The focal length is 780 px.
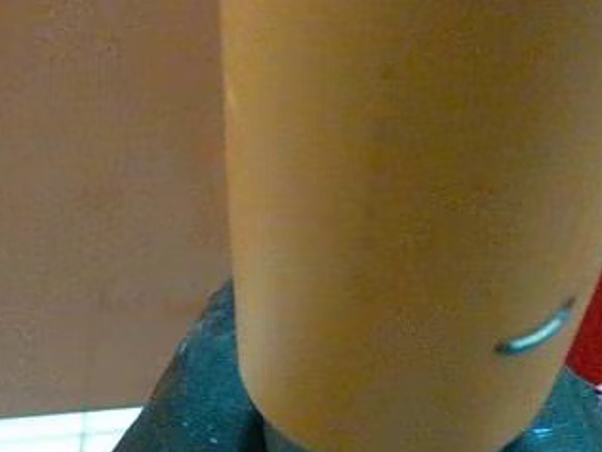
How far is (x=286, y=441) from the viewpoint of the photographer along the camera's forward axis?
2.43 inches

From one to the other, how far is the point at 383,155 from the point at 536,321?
1.7cm

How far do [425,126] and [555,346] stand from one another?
0.020m

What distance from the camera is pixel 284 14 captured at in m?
0.050

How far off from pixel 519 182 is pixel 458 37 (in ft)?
0.037

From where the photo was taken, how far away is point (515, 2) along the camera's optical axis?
0.046 meters

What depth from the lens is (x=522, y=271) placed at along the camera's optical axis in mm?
56

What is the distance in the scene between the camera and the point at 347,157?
53 mm

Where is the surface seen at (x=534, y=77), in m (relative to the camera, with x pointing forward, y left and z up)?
(0.048, -0.014, 0.009)

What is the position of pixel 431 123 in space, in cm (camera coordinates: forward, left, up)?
(5.0, -0.8, 0.6)

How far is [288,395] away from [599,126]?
0.094 ft

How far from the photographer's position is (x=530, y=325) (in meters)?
0.056

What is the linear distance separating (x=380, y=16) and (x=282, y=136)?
0.039ft

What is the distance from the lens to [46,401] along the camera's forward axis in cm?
94.0

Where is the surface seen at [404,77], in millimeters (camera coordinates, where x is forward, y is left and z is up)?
(48, -6, 9)

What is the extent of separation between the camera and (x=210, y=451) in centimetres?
6.3

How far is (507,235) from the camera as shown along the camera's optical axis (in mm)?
55
